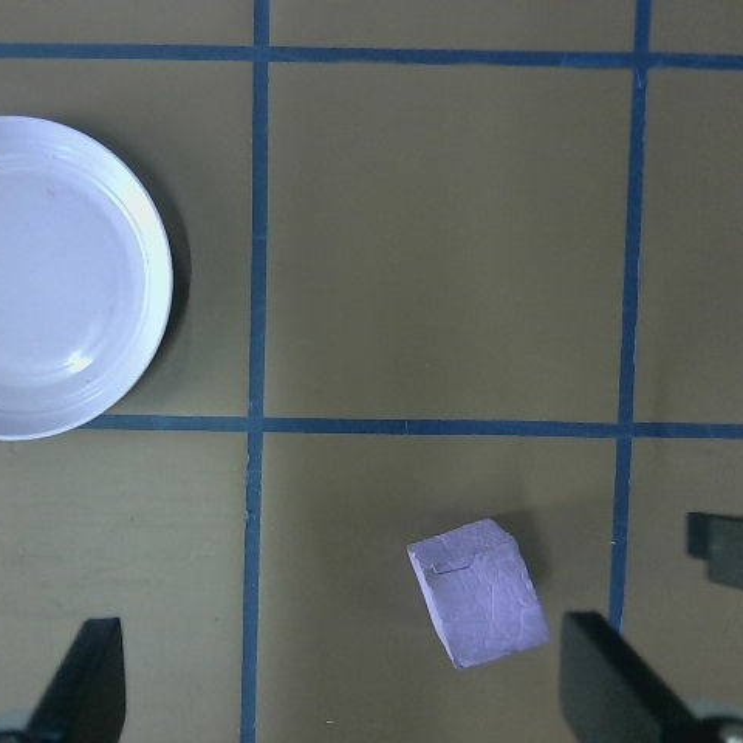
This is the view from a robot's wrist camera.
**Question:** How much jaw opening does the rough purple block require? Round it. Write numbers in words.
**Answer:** Six centimetres.

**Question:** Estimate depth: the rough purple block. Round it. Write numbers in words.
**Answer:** Forty-one centimetres.

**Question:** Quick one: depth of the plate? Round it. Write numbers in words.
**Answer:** Forty-six centimetres.

